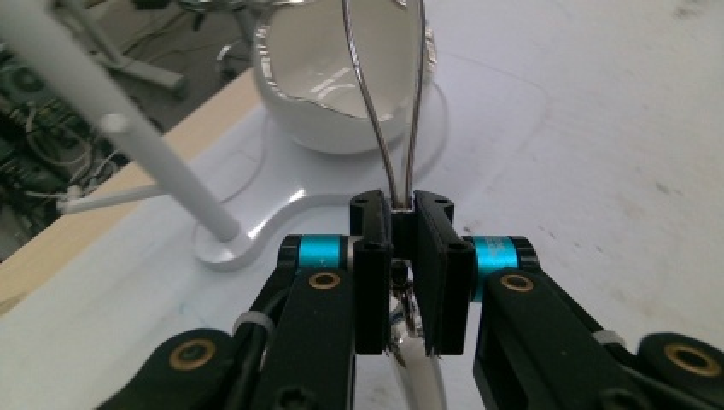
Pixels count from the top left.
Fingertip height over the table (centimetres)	15.0
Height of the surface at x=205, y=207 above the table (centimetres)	5.4
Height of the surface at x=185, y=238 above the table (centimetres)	0.0
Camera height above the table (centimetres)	25.0
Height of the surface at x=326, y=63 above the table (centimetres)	5.1
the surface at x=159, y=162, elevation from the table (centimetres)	10.5
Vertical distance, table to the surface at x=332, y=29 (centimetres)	7.5
